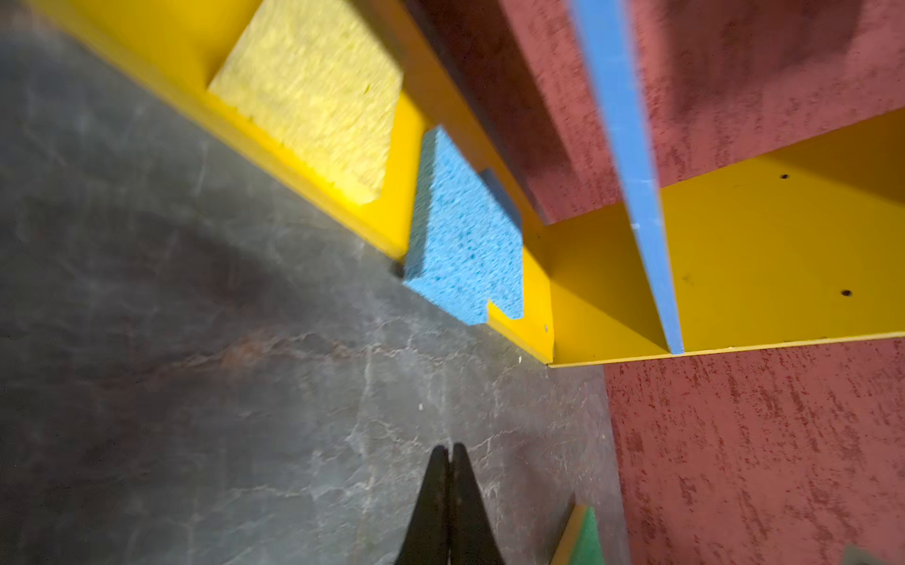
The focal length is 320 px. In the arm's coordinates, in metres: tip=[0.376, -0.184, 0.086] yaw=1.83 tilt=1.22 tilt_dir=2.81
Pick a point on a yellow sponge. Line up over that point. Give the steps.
Yellow sponge: at (309, 75)
Spot straight below the gripper: (301, 453)
Error right in the picture ≈ -0.047 m, after correcting for the viewing angle (in raw pixels, the point is right of the landing spot)
Error up in the picture ≈ 0.144 m
Picture right, in the arm's axes = (cos(yaw), sin(yaw)) = (cos(1.83), sin(1.83)) = (-0.256, 0.967)
Picture up, in the arm's axes = (-sin(yaw), cos(yaw)) = (-0.967, -0.256)
Move = error right · picture right + error up · picture up = -0.047 · (-0.256, 0.967) + 0.144 · (-0.967, -0.256) = (-0.127, -0.082) m
New position = tip + move = (0.376, -0.184) + (-0.127, -0.082) = (0.249, -0.266) m
Distance to move = √((-0.127)² + (-0.082)²) = 0.151 m
Lined up before the move (within 0.02 m)? 0.151 ≥ 0.02, so no
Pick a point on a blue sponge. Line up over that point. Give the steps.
Blue sponge: at (463, 260)
Spot straight below the gripper: (301, 453)
Error right in the picture ≈ 0.083 m
Error up in the picture ≈ 0.113 m
Picture right, in the arm's axes = (cos(yaw), sin(yaw)) = (cos(1.83), sin(1.83)) = (-0.256, 0.967)
Picture up, in the arm's axes = (-sin(yaw), cos(yaw)) = (-0.967, -0.256)
Move = error right · picture right + error up · picture up = 0.083 · (-0.256, 0.967) + 0.113 · (-0.967, -0.256) = (-0.131, 0.051) m
New position = tip + move = (0.376, -0.184) + (-0.131, 0.051) = (0.245, -0.133) m
Distance to move = √((-0.131)² + 0.051²) = 0.141 m
Lined up before the move (within 0.02 m)? 0.141 ≥ 0.02, so no
